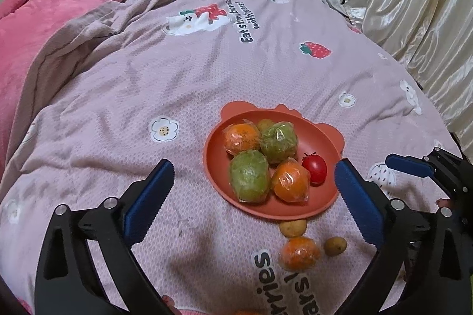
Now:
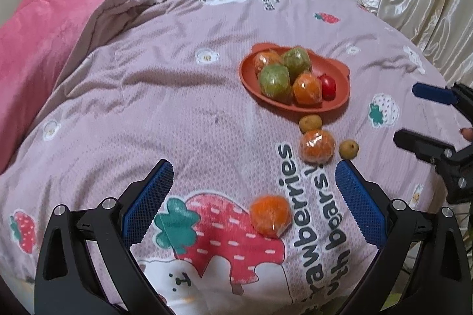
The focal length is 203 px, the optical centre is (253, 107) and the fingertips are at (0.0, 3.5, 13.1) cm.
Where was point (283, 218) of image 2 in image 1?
out of view
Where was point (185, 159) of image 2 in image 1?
[152, 281]
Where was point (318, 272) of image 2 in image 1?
out of view
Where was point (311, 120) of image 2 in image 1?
[294, 227]
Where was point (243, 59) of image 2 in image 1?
[209, 132]
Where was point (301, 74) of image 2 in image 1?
[284, 165]
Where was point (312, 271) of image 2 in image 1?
out of view
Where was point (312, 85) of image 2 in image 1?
[297, 186]
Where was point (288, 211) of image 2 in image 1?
out of view
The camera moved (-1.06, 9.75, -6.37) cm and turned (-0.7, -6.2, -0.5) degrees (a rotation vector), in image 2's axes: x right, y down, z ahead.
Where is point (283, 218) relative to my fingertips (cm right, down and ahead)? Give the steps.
In image 1: out of view, so can't triangulate
Estimated depth ≈ 14.5 cm
Right of the camera ≈ 2.5 cm
Down from the camera ≈ 9.0 cm
Offset = (right, down, depth) - fingertips = (2.5, 9.0, 14.5) - (0.0, 3.5, 13.1) = (2.5, 5.5, 1.4) cm
Between the fingers? no
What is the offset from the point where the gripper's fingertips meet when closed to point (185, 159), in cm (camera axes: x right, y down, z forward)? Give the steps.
In image 1: (152, 281)
Lens distortion: too large to triangulate
Estimated depth ≈ 18.6 cm
Right of the camera ≈ -6.7 cm
Down from the camera ≈ 5.1 cm
Offset = (right, down, depth) - fingertips = (-6.7, 5.1, 18.6) - (0.0, 3.5, 13.1) = (-6.7, 1.6, 5.5) cm
Between the fingers? no
